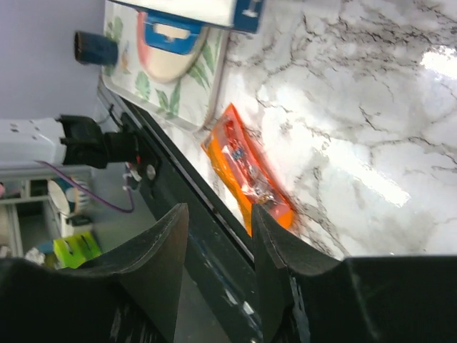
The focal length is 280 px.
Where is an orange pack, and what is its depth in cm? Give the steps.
Pixel: (237, 162)
Endpoints: (226, 184), (265, 163)
Apparent span = sqrt((265 - 226)^2 + (184 - 163)^2) = 44 px
Real span ≈ 5.3 cm
Distance = focal length * real span / apparent span = 280 * 5.3 / 44 = 33.7 cm
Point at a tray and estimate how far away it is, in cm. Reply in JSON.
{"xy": [184, 101], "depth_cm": 44.3}
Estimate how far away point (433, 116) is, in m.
0.206
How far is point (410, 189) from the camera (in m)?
0.221
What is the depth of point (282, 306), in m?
0.060
